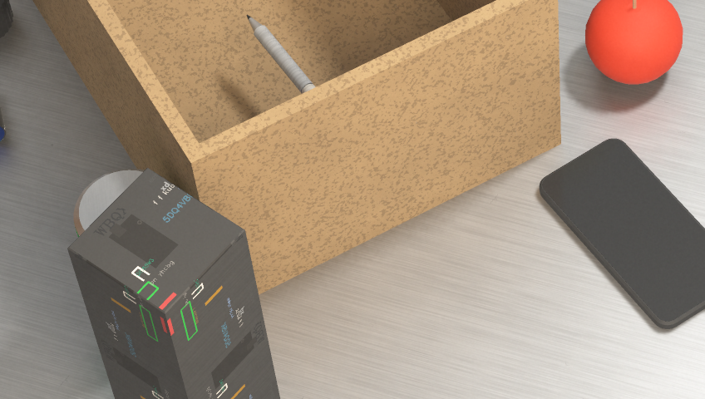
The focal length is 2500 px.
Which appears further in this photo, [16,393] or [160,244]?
[16,393]

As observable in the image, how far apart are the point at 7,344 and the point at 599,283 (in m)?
0.394

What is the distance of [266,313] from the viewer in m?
1.658

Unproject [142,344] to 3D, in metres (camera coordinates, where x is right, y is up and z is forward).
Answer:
(-0.124, -0.086, 1.475)

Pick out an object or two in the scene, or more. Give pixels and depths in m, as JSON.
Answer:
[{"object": "pen", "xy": [281, 56], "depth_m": 1.711}]

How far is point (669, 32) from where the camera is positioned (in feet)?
5.579

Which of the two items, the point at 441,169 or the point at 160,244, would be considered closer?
the point at 160,244

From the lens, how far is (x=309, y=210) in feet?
5.329

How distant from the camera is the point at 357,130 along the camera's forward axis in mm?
1586

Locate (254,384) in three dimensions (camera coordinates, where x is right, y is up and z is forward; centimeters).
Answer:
(-6.1, -11.5, 155.7)

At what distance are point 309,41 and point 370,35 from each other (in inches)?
1.71

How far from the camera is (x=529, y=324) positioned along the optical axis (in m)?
1.637

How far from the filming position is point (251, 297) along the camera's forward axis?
1491 mm

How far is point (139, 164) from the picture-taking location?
5.628 ft

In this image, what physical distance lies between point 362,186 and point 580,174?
15.9 centimetres

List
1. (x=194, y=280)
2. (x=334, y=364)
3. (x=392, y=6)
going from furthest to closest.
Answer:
(x=392, y=6), (x=334, y=364), (x=194, y=280)

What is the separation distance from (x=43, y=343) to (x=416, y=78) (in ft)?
1.019

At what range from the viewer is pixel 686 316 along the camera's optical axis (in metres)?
1.623
